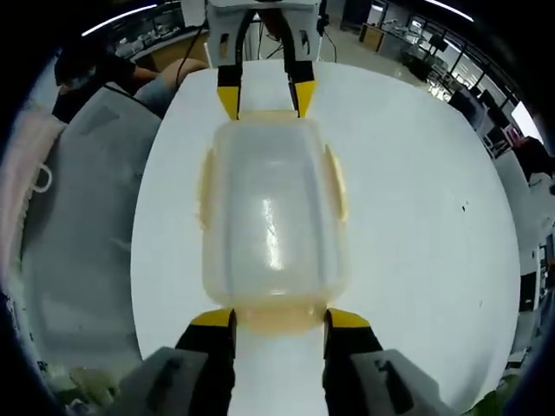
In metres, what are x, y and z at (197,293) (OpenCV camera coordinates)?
(-0.092, 0.080, 0.180)

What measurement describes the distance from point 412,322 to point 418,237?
0.398 ft

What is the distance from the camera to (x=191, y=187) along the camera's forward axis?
0.728 ft

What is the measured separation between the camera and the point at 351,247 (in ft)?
0.661

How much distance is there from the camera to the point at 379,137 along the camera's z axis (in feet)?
0.865

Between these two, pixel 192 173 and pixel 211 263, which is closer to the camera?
pixel 211 263

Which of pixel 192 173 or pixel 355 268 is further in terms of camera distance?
pixel 192 173

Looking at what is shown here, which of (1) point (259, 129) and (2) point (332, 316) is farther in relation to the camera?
(1) point (259, 129)

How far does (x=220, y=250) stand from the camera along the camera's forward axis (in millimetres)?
186

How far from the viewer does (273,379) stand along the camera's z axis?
0.150 m

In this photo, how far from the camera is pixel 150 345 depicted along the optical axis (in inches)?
5.98

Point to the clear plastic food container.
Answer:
(270,217)

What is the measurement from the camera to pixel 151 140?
0.270m

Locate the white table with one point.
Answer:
[408,217]

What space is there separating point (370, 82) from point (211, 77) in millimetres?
424

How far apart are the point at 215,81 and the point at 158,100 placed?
0.436 metres

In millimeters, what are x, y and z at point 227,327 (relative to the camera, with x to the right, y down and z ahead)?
(-26, 53, 79)

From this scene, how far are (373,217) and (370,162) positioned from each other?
91mm

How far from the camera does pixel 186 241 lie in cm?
19.9
